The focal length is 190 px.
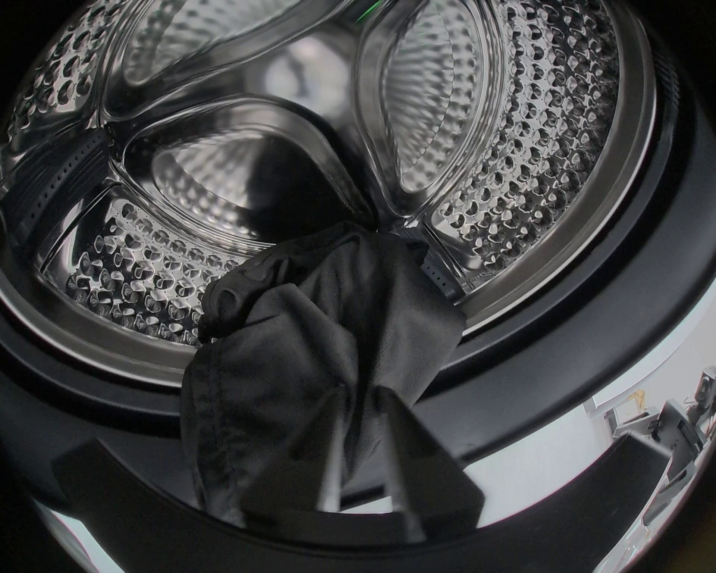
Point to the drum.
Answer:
(521, 149)

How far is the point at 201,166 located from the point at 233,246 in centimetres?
12.3

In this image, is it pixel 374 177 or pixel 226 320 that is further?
pixel 374 177

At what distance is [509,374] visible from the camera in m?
0.097

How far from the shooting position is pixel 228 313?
0.492 ft

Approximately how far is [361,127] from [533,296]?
0.222 meters

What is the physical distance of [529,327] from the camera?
9.7cm

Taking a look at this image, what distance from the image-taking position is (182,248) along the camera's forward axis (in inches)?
7.63

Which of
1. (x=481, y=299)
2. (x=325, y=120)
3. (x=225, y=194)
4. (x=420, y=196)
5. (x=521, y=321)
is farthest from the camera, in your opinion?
(x=420, y=196)

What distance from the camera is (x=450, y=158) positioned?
26.0 centimetres

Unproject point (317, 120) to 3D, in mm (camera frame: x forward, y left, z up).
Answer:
(155, 40, 166)

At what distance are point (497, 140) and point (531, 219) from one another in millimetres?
125

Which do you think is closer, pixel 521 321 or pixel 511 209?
pixel 521 321

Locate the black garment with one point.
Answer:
(313,321)

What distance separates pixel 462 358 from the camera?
0.379 ft

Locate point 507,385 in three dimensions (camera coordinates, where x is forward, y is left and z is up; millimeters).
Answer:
(94, -94, -63)

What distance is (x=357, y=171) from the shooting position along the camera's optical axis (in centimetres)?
22.2

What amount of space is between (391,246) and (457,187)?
22.3 centimetres

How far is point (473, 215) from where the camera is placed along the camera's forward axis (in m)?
0.237
